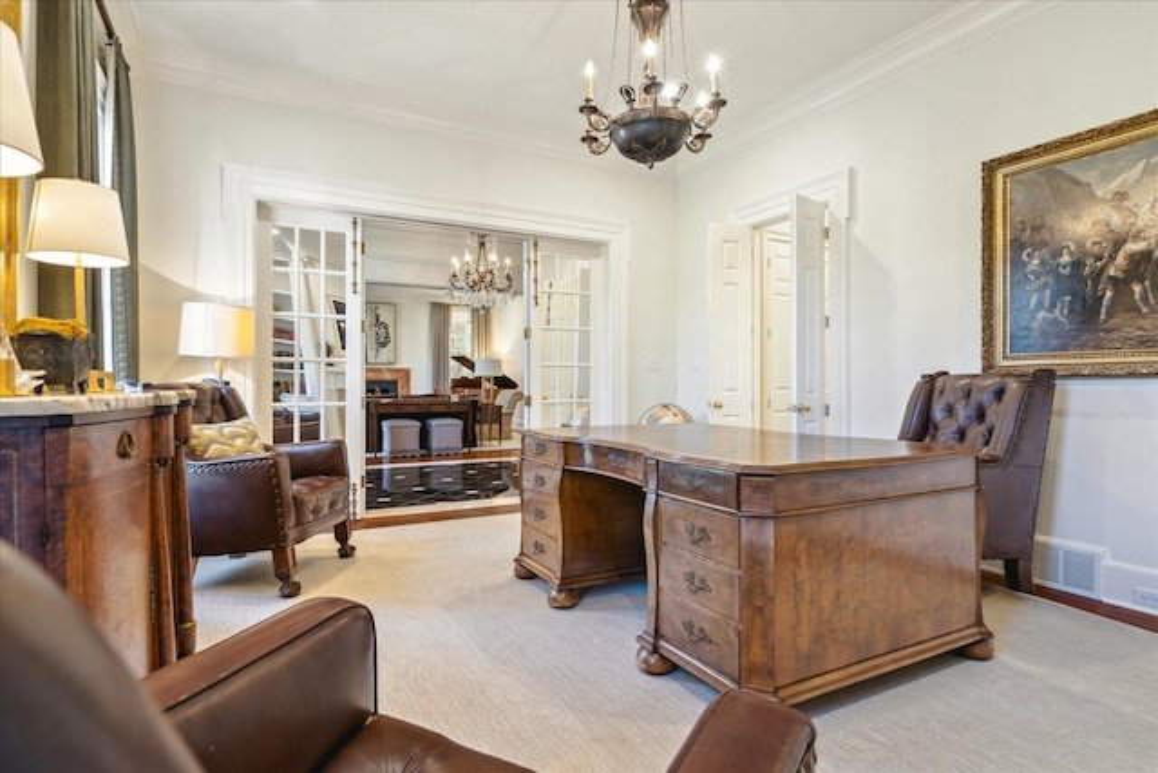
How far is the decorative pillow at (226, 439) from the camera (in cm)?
291.8
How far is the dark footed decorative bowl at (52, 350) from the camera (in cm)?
153.5
